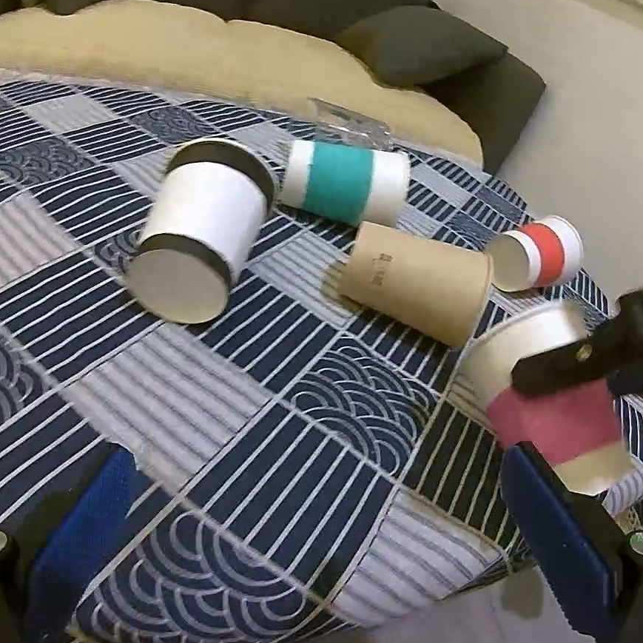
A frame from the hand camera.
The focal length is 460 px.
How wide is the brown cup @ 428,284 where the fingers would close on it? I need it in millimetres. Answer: approx. 54 millimetres
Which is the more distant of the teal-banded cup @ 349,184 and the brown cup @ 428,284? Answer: the teal-banded cup
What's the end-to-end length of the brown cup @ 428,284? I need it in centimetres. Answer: approx. 8.6 centimetres
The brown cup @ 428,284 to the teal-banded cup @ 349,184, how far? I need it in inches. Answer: approx. 4.3 inches
